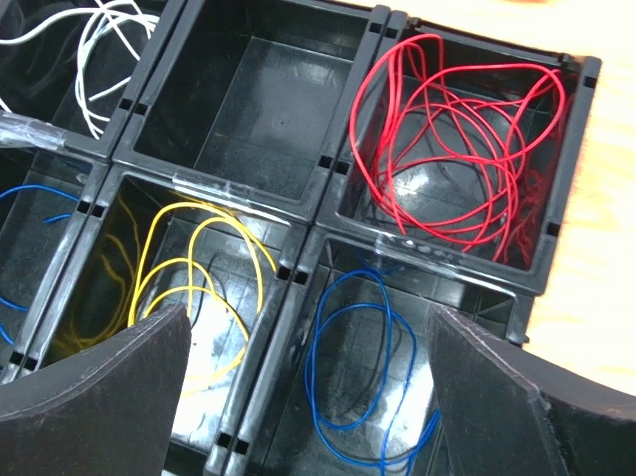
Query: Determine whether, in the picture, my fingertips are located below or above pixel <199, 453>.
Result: above
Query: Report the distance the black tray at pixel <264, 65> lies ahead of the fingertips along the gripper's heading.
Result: 26.5 cm
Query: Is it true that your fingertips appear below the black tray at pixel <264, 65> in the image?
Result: yes
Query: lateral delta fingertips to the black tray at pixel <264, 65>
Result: left 3.4 cm
